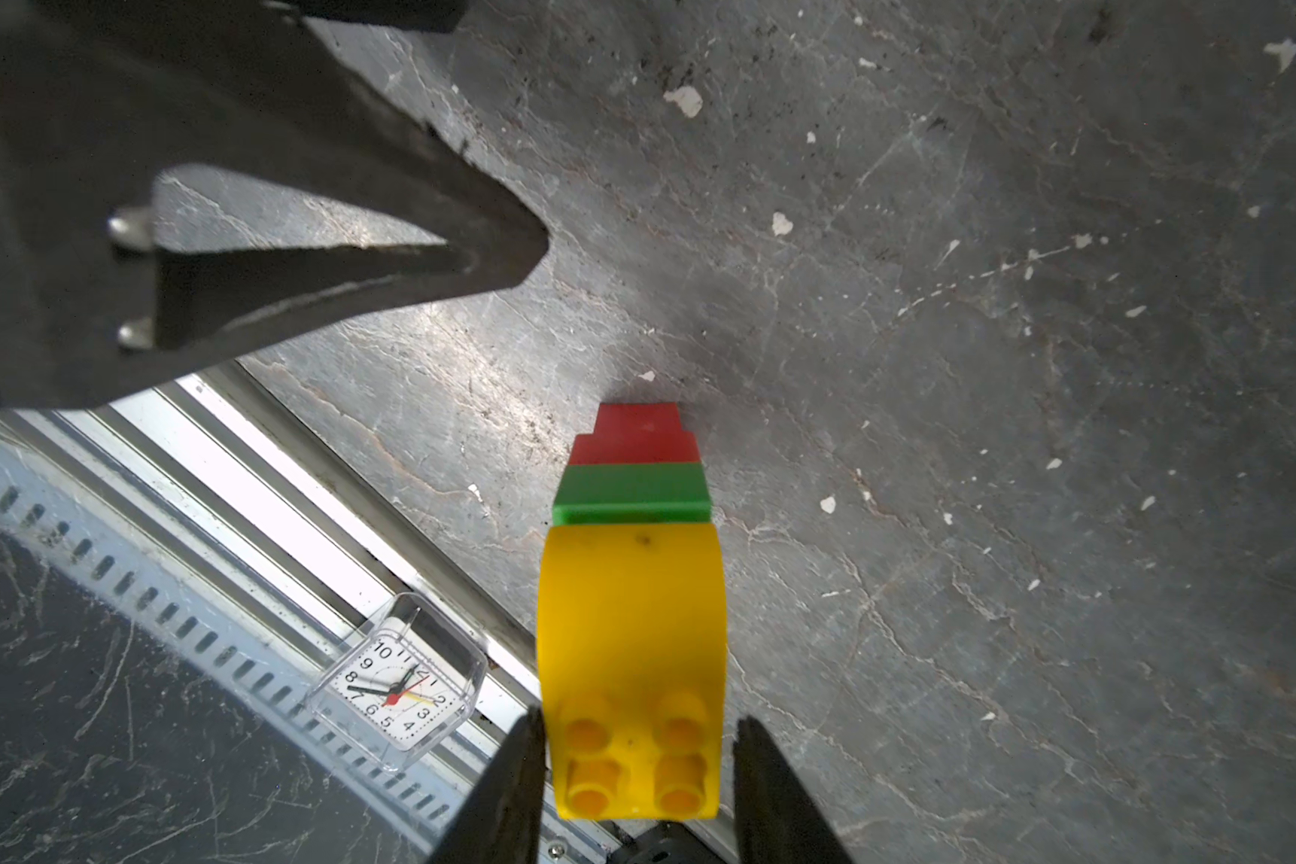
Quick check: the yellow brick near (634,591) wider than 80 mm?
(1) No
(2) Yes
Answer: 1
